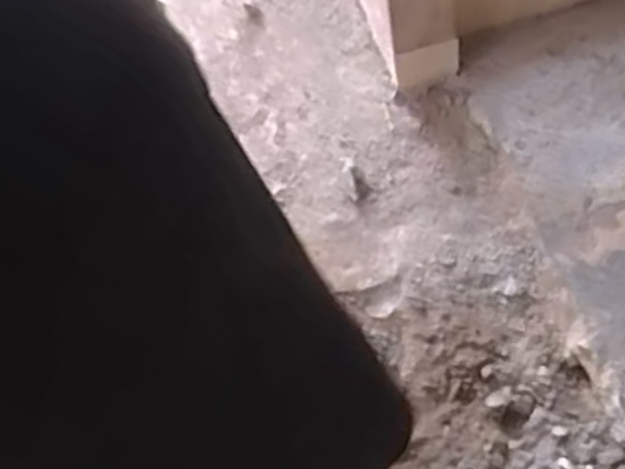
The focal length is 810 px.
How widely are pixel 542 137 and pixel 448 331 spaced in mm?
457

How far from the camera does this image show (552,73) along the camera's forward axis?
166.5 centimetres

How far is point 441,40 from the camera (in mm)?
1620

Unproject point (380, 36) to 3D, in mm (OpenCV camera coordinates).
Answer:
(149, -433, 1753)

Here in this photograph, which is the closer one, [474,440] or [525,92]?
[474,440]

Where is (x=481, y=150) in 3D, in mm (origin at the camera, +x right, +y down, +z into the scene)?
(343, -170, 1618)

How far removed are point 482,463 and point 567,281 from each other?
35.7 centimetres

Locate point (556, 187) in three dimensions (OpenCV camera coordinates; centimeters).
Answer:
(47.8, -9.1, 154.1)

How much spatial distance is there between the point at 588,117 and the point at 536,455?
687 millimetres

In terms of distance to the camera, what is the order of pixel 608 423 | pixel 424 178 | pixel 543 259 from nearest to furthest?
pixel 608 423, pixel 543 259, pixel 424 178

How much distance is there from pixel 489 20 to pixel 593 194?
0.50 metres

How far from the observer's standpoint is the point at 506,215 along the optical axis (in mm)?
1532

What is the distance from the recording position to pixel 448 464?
1.34 m

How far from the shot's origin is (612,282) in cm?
140.9

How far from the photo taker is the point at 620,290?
1.40m

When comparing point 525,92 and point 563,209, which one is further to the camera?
point 525,92

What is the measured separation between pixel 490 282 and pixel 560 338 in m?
0.16

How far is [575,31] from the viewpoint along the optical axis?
5.612 ft

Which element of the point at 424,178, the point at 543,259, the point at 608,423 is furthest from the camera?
the point at 424,178

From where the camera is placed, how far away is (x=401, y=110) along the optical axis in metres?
1.71

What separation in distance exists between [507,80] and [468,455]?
0.80 m

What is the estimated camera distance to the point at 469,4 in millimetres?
1721

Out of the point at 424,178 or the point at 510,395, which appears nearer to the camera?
the point at 510,395
